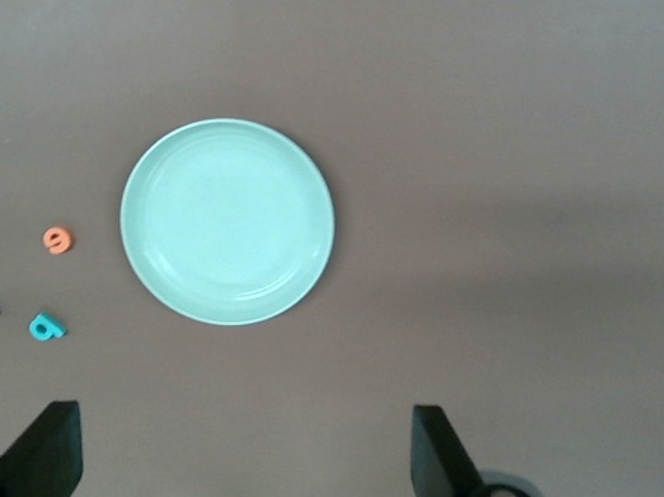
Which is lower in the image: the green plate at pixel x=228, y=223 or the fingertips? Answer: the fingertips
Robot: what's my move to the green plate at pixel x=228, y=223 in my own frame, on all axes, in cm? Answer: left 4.5 cm, up 0.4 cm, forward 38.6 cm
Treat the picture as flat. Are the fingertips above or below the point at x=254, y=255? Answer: below
